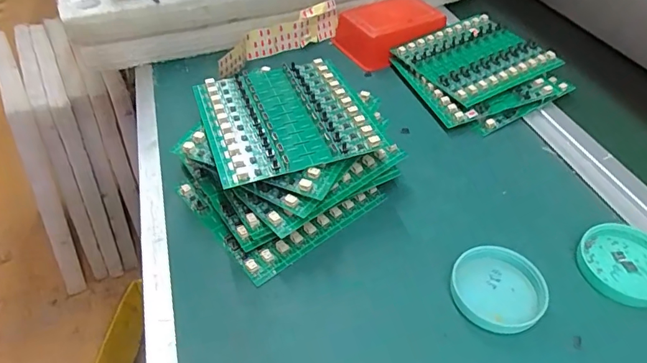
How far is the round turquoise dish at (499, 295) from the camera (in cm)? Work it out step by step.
Edges: (449, 290), (548, 290)
Physical span ≈ 7.1 cm
Span in the image = 548 − 449 = 99 px
Focal length ≈ 450 px
Distance from the camera = focal length × physical span / span in the image = 450 × 7.1 / 99 = 32.3 cm
